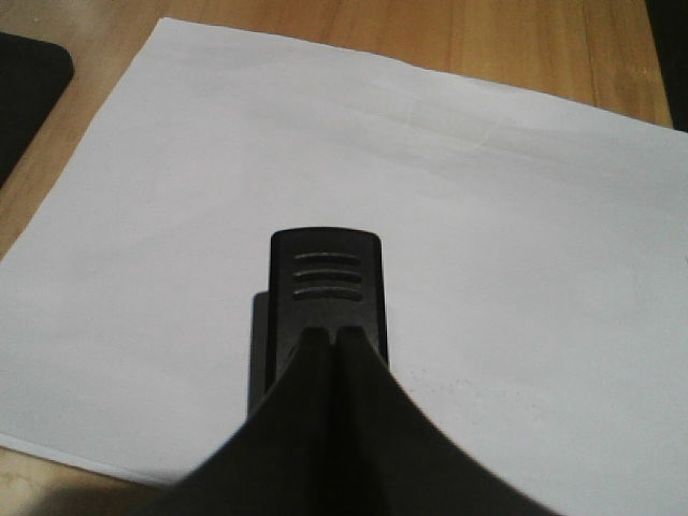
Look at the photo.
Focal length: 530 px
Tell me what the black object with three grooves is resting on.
It is resting on a white sheet of paper.
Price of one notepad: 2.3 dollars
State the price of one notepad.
One notepad costs 2.3 dollars.
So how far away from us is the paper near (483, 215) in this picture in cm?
23.5 cm.
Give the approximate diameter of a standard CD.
About 12 centimetres
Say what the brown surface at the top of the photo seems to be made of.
It seems to be made of wood.
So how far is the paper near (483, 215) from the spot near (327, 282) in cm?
10.3 cm.
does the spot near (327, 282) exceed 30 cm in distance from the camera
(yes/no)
No.
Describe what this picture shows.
A black object with three curved grooves near its end lies on a large white sheet on a wooden surface, with a dark gripper shape reaching in from the bottom.
